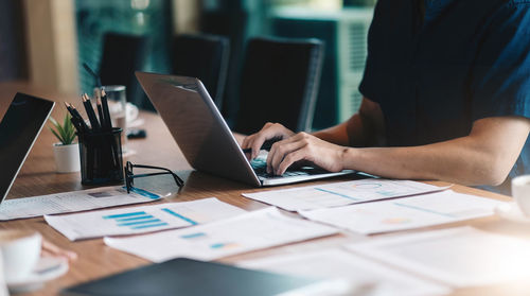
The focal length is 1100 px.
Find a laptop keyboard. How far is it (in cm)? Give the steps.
Location: (288, 173)
Edge pixels: (250, 164), (325, 172)
Size in pixels = sqrt((325 - 250)^2 + (172 - 164)^2) = 75 px
Physical size: about 12.0 cm
Distance from the camera = focal length * physical size / size in pixels = 1100 * 12.0 / 75 = 176.0 cm
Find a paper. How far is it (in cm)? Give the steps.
Location: (223, 238)
Edge pixels: (108, 244), (335, 229)
Size in pixels = sqrt((335 - 108)^2 + (244 - 229)^2) = 227 px
Physical size: about 28.5 cm
Distance from the camera = focal length * physical size / size in pixels = 1100 * 28.5 / 227 = 138.1 cm
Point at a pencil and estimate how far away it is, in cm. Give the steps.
Location: (106, 110)
Edge pixels: (102, 89), (110, 129)
Size in pixels = sqrt((110 - 102)^2 + (129 - 89)^2) = 41 px
Physical size: about 6.4 cm
Distance from the camera = focal length * physical size / size in pixels = 1100 * 6.4 / 41 = 171.7 cm
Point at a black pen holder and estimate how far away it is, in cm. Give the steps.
Location: (101, 157)
Edge pixels: (101, 132), (101, 184)
Size in pixels = 184 - 132 = 52 px
Physical size: about 8.1 cm
Distance from the camera = focal length * physical size / size in pixels = 1100 * 8.1 / 52 = 171.3 cm
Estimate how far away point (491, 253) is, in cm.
131.2
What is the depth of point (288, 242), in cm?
135.6
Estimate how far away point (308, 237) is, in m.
1.370
